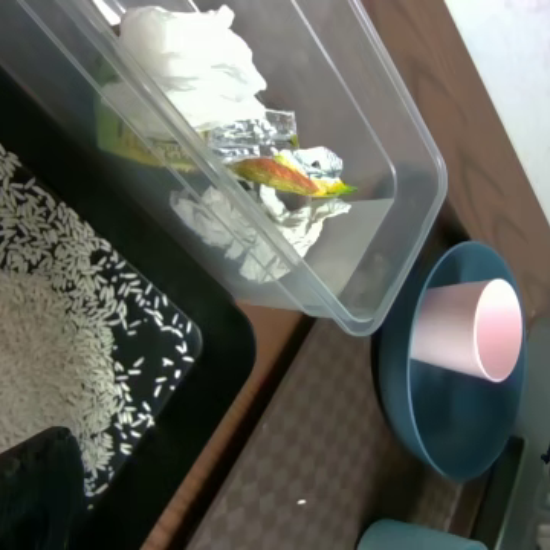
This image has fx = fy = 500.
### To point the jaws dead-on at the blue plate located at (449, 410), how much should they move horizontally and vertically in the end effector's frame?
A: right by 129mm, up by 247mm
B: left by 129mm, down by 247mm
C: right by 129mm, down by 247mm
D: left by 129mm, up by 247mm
C

